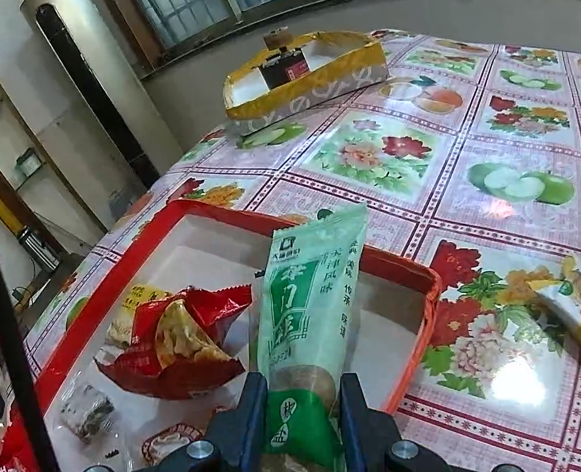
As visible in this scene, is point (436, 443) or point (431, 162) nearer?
point (436, 443)

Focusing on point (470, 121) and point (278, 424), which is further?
point (470, 121)

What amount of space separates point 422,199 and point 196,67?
1.756 meters

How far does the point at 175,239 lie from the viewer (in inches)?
10.02

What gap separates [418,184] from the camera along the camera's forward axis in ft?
0.827

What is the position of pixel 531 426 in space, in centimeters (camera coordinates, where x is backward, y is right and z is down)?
(-11.3, 10.9, 8.0)

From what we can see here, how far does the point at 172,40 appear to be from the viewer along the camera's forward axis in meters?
1.829

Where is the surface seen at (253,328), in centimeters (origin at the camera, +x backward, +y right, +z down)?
(-17.7, -1.9, 4.7)

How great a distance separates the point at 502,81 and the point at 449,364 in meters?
0.375

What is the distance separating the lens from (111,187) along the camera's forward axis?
79.29 inches

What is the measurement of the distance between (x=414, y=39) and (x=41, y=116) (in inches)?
77.61

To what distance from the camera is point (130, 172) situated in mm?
2076

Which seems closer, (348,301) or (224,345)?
(348,301)

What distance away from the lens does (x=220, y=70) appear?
63.17 inches

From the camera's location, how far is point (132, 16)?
5.212 ft

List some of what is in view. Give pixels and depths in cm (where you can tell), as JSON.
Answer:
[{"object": "tall green snack packet", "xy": [312, 317], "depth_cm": 12.0}, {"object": "yellow-rimmed box", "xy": [306, 72]}, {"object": "small clear packet", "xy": [87, 411]}, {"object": "red crisp bag", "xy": [175, 346], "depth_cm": 14.0}]

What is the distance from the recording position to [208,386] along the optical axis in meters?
0.137

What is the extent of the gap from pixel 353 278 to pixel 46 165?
2066 millimetres
